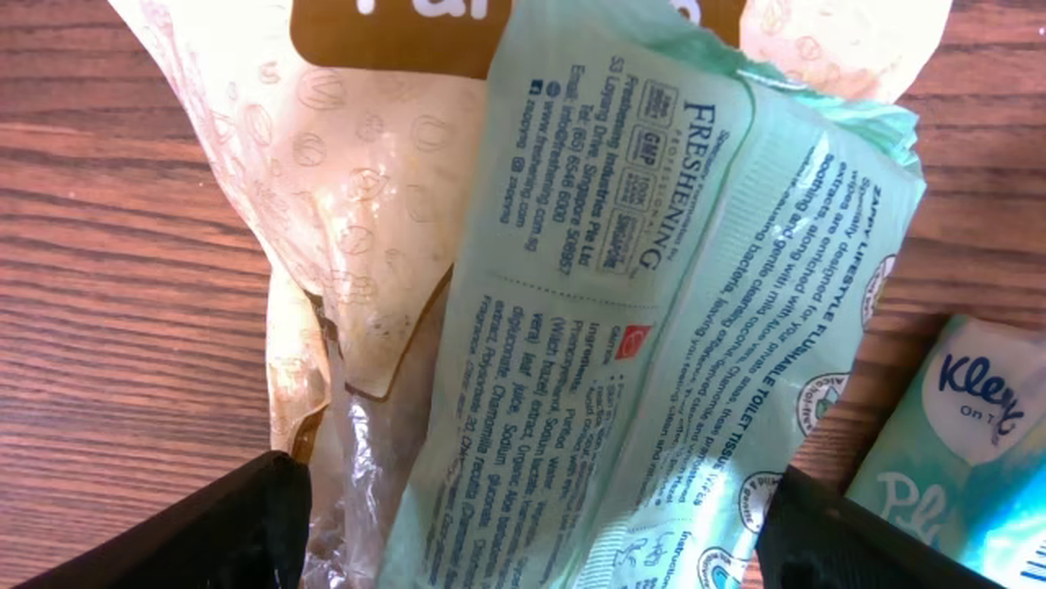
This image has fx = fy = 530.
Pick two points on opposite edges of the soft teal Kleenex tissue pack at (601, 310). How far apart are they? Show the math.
Real size ~ 6.4 cm
Edges: (453, 278), (851, 365)
Size in the image = sqrt((851 - 453)**2 + (365 - 278)**2) = 407 px
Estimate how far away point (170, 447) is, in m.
0.149
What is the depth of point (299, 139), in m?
0.085
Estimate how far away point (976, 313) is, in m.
0.121
